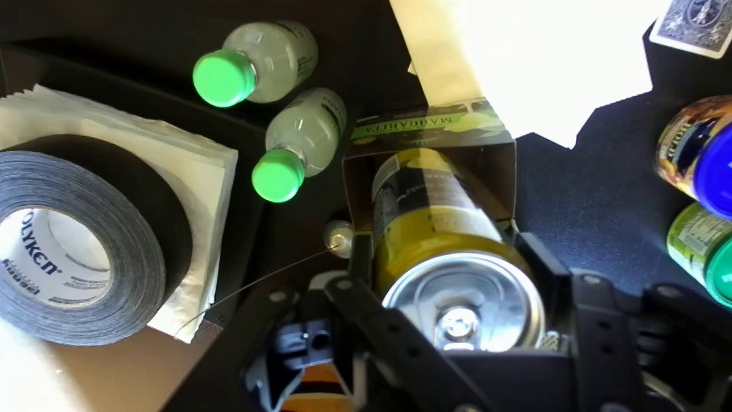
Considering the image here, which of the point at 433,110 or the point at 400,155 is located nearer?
the point at 400,155

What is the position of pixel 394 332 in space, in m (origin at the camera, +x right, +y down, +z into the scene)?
(0.006, 0.028, 0.093)

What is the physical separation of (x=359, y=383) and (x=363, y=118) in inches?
10.98

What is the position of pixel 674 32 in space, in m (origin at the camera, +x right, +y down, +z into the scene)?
(0.242, -0.140, 0.333)

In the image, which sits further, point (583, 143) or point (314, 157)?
point (583, 143)

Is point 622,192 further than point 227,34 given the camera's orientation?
Yes

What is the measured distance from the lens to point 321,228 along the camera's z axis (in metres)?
0.421

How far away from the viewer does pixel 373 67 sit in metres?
0.354

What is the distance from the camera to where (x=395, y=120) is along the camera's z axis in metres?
0.330

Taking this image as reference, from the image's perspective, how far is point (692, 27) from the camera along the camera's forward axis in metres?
0.332

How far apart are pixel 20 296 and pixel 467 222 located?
33.5 centimetres

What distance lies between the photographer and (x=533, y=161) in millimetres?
384

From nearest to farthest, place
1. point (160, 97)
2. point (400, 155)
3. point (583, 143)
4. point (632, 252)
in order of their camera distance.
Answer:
point (400, 155)
point (160, 97)
point (583, 143)
point (632, 252)

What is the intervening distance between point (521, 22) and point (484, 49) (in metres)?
0.033

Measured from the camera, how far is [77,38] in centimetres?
35.6

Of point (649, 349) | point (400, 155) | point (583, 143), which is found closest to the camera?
point (649, 349)

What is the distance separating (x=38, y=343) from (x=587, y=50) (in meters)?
0.665

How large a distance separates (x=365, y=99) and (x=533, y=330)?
0.271 m

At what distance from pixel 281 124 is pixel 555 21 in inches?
9.00

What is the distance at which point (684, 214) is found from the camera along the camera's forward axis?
1.278 feet

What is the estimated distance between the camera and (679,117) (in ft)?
1.157

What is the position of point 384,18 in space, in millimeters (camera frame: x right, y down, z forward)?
(12, -153, 337)

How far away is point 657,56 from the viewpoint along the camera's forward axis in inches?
13.47
